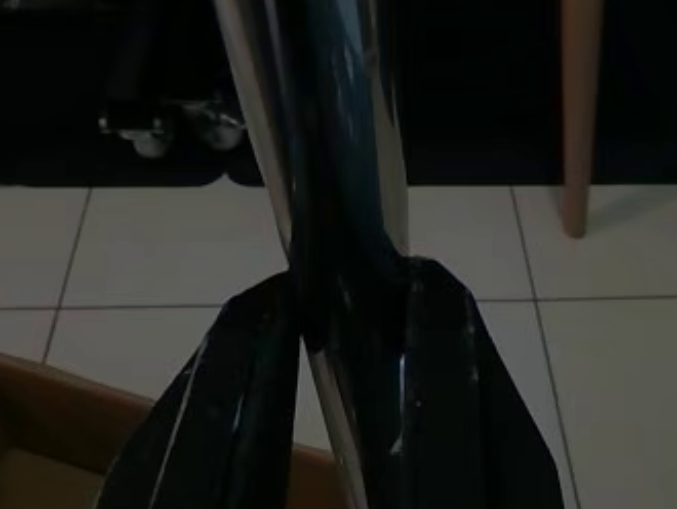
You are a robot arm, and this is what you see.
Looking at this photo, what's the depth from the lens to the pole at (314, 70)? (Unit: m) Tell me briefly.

The depth of the pole at (314, 70) is 0.080 m.

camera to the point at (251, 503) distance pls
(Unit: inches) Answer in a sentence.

The estimated depth of the point at (251, 503) from the camera is 3.0 in.

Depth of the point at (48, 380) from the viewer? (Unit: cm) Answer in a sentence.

In camera coordinates, the point at (48, 380) has a depth of 67.0 cm.

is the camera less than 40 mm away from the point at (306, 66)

nope

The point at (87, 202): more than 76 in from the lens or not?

nope

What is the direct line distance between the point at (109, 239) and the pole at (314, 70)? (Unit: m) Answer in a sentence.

A straight line from the point at (109, 239) to the pole at (314, 70) would be 0.931 m long.

